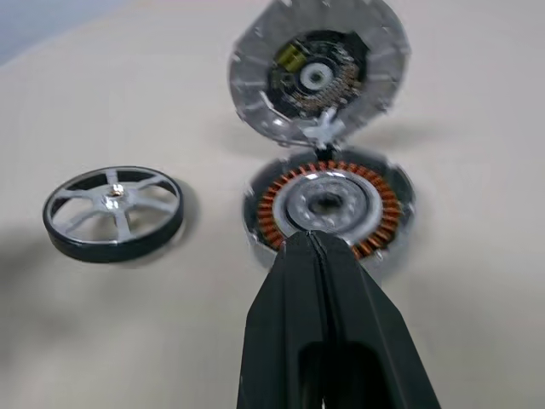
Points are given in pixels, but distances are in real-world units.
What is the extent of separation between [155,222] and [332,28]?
0.156 meters

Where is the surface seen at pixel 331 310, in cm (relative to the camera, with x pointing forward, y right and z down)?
(6.5, 1.2, 2.0)

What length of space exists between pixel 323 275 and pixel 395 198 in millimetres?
126

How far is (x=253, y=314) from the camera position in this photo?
0.217 feet

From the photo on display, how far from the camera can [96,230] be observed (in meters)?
0.225

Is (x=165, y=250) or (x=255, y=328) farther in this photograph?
(x=165, y=250)

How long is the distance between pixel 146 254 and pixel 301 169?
0.353ft

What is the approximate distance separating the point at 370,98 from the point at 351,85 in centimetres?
1.4

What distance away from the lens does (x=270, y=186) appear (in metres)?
0.208

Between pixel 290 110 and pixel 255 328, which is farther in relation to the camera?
pixel 290 110

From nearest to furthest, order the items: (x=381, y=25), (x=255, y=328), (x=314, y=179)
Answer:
(x=255, y=328) < (x=381, y=25) < (x=314, y=179)

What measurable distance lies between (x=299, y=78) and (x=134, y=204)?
4.90 inches

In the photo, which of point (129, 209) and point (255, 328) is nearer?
point (255, 328)

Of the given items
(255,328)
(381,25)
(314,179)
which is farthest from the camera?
(314,179)

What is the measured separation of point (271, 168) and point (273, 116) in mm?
32

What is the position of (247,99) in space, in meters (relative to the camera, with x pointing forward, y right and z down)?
(0.184, -0.012, -0.058)

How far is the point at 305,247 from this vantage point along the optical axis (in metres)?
0.080

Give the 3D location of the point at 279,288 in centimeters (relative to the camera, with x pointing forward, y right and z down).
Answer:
(6.9, 0.2, 1.7)

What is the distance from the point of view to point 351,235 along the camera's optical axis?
0.560 feet

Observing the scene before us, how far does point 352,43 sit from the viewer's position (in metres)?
0.164

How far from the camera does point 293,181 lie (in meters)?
0.204

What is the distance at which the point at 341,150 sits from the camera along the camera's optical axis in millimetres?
211

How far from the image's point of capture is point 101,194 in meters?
0.216
